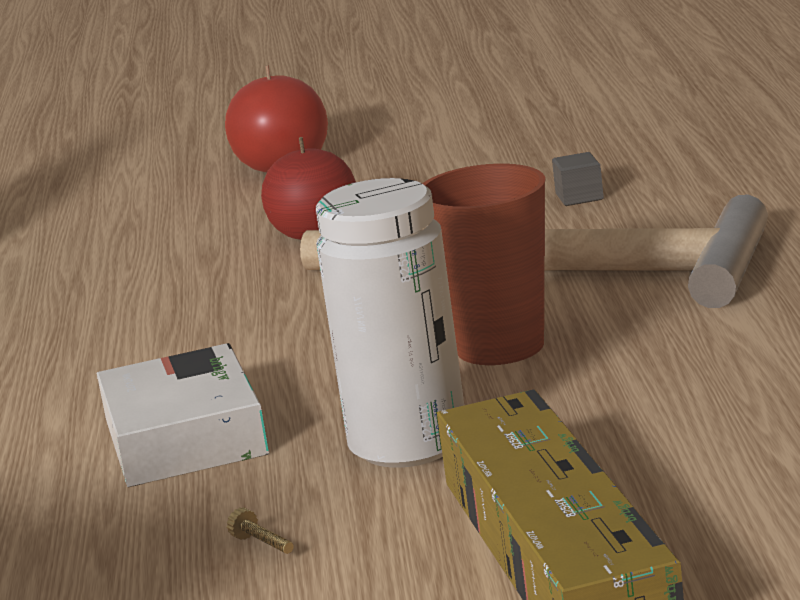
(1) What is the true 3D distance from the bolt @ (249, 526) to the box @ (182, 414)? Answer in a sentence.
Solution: In the real scene, the bolt @ (249, 526) and the box @ (182, 414) are separated by 9.8 centimetres, point to point.
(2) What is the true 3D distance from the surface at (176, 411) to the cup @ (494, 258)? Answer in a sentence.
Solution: In the real scene, the surface at (176, 411) and the cup @ (494, 258) are separated by 18.5 centimetres, point to point.
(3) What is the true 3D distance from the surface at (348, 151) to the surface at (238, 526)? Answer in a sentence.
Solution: In the real scene, the surface at (348, 151) and the surface at (238, 526) are separated by 57.9 centimetres, point to point.
